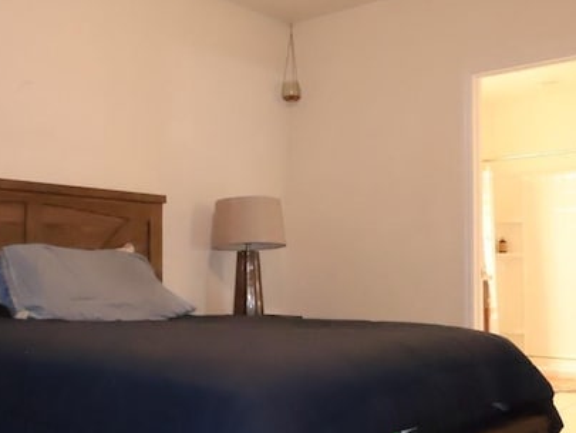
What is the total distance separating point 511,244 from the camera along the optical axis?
6.58m

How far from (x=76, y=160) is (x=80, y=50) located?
1.78 ft

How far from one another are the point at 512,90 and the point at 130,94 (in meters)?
3.71

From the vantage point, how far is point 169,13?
155 inches

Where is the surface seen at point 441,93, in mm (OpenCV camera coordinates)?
(877, -703, 4127)

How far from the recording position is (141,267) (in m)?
3.14

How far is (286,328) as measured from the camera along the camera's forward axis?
2.42 m

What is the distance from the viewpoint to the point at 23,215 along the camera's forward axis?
119 inches

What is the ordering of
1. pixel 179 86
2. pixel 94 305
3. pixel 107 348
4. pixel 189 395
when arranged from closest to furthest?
pixel 189 395, pixel 107 348, pixel 94 305, pixel 179 86

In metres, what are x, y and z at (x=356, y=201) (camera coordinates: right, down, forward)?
(0.42, -0.09, 4.39)

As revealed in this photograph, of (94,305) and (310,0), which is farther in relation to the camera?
(310,0)

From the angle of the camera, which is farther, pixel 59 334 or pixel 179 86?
pixel 179 86

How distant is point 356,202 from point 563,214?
2.78 meters

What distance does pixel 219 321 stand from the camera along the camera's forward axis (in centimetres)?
278

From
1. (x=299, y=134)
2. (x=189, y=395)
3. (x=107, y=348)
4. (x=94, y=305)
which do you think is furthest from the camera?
(x=299, y=134)

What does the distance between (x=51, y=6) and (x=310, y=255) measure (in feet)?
7.13

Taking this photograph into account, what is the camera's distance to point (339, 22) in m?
4.53

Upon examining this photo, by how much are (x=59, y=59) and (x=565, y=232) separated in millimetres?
4683

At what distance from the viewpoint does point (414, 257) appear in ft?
13.6

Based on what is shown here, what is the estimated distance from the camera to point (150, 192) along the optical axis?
3.74 meters

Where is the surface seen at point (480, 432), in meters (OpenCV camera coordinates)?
(0.56, 0.63, 2.06)

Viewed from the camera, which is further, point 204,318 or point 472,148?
point 472,148

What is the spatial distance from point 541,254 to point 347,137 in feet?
9.33
